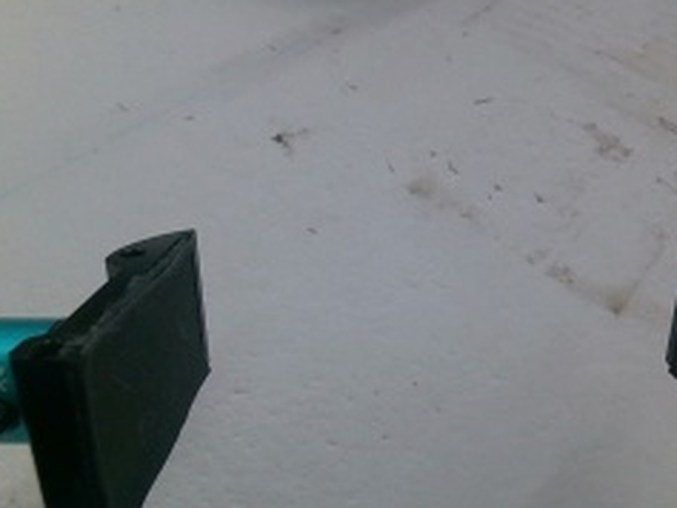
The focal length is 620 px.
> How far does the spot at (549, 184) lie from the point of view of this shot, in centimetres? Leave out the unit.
20.9
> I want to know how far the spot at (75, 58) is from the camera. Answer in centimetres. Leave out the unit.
24.4
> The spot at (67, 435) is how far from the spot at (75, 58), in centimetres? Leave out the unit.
21.2
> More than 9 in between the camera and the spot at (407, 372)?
No.
